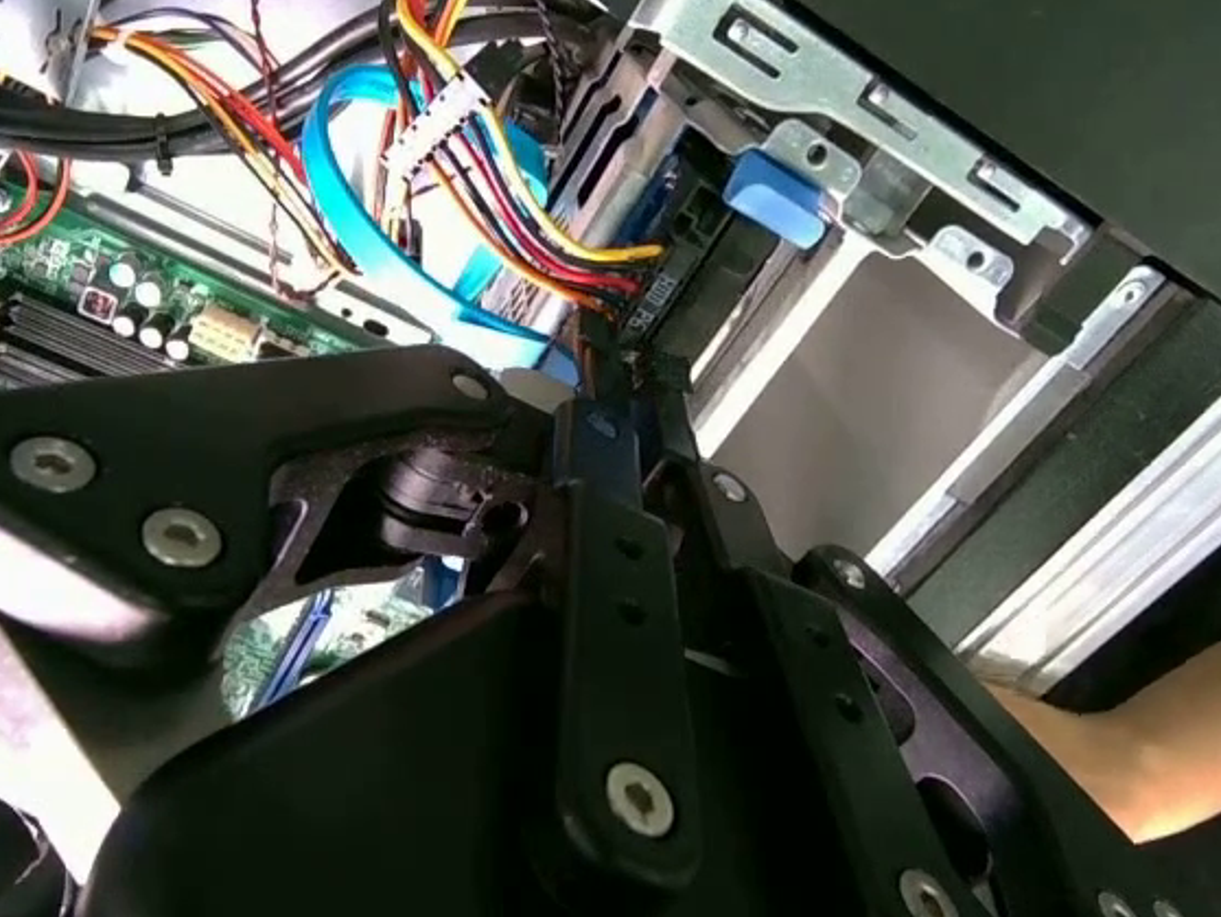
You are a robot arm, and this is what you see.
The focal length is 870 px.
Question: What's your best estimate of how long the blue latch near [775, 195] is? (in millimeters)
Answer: My estimate is 19 mm.

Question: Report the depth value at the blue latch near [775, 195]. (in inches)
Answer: Close to 5.6 in.

